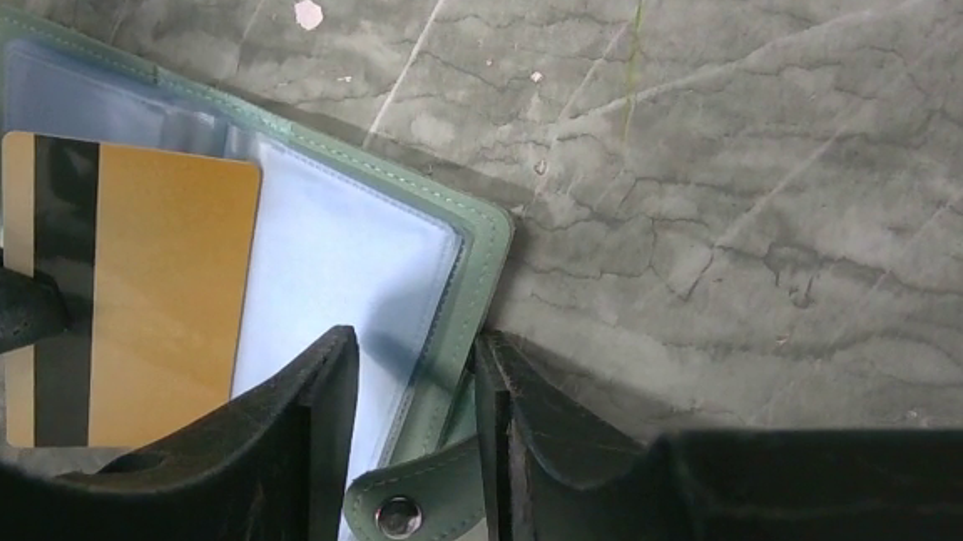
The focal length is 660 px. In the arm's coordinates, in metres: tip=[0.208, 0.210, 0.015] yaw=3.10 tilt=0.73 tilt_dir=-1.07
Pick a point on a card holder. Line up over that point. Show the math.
Card holder: at (370, 247)
Where the gripper would land: (428, 334)
Offset right in the picture ≈ -0.016 m
Offset up in the picture ≈ 0.018 m
Picture right, in the arm's axes = (cos(yaw), sin(yaw)) = (cos(3.10), sin(3.10)) = (-0.999, 0.042)
Picture up, in the arm's axes = (-sin(yaw), cos(yaw)) = (-0.042, -0.999)
Move = offset right × picture right + offset up × picture up = -0.016 × (-0.999, 0.042) + 0.018 × (-0.042, -0.999) = (0.015, -0.019) m
Goal = tip + move = (0.208, 0.210) + (0.015, -0.019) = (0.223, 0.191) m
Length of the move = √(0.015² + (-0.019)²) = 0.024 m
Lined up already (within 0.02 m)? 0.024 ≥ 0.02, so no
